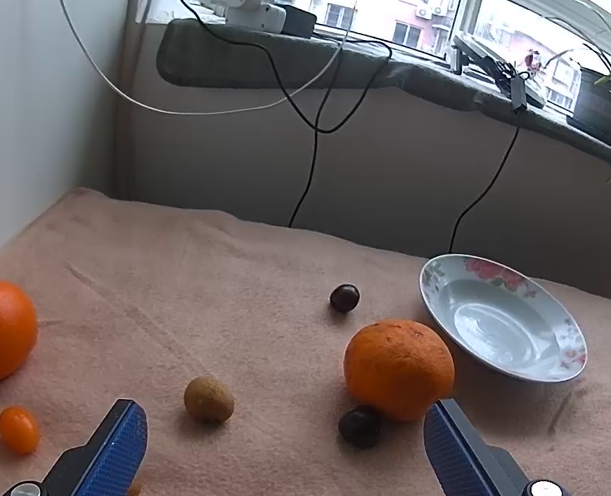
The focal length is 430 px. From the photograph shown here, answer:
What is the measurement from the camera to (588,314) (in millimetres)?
461

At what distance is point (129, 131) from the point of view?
1.798 ft

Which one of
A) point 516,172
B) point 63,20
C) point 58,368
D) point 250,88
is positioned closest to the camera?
point 58,368

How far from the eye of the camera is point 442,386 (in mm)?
248

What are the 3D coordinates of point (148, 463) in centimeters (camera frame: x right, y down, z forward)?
(-8.4, 11.5, 20.1)

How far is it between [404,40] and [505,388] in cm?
122.5

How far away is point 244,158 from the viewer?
1.850 feet

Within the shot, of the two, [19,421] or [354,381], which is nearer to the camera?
[19,421]

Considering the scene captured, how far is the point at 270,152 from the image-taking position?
21.99 inches

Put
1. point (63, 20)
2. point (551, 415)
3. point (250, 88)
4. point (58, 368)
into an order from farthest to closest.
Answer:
1. point (250, 88)
2. point (63, 20)
3. point (551, 415)
4. point (58, 368)

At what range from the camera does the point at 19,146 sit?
310 millimetres

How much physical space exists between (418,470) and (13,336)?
0.857ft

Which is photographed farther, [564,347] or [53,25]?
[564,347]

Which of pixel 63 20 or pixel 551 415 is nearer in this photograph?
pixel 551 415

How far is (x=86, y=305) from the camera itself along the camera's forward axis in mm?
295

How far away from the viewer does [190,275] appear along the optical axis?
0.355m

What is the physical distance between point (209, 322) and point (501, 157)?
1.551 ft

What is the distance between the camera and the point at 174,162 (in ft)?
1.869

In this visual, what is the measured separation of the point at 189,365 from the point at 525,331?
0.319m

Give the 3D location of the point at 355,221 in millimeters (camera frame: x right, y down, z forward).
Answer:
(70, -37, 604)

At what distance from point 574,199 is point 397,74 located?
35.4cm

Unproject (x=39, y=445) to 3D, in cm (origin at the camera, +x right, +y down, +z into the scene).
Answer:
(-14.7, 10.7, 18.7)

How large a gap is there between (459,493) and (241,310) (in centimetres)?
26.4
